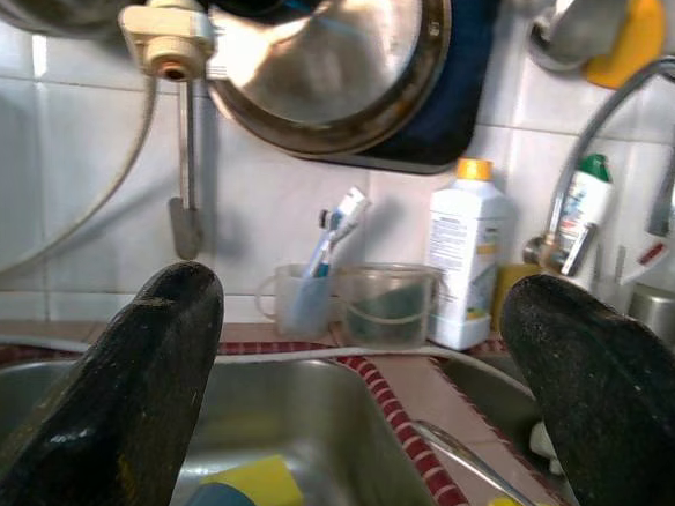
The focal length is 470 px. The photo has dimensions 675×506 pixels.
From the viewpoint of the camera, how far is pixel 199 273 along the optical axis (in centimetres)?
9.7

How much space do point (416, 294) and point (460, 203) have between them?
0.121 metres

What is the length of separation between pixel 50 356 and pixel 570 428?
54.1cm

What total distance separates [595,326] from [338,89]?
0.460 metres

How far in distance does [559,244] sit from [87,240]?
613 mm

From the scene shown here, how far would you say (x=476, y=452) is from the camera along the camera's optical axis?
373 millimetres

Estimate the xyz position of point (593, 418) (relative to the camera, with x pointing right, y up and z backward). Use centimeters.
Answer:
(4.0, -2.6, -7.3)

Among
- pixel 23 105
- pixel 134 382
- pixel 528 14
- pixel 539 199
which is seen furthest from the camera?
pixel 539 199

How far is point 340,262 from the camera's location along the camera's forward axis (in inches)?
24.40

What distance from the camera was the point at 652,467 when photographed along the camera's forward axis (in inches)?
2.44

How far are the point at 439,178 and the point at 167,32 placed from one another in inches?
15.68

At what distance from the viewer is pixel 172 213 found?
0.490 meters

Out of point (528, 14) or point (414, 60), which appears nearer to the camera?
point (414, 60)

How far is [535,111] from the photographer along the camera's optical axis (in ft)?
2.128

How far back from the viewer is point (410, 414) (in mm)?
423

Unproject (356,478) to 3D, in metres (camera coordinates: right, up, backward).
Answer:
(0.019, -0.237, -0.483)

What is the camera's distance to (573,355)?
0.078m

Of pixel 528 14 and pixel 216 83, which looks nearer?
pixel 216 83

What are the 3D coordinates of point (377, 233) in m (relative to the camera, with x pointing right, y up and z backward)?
(0.053, 0.026, -0.626)

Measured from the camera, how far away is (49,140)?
1.694 feet

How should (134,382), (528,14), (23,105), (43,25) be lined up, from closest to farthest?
(134,382), (43,25), (23,105), (528,14)

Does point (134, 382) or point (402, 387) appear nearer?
point (134, 382)

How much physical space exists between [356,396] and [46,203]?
0.416 metres
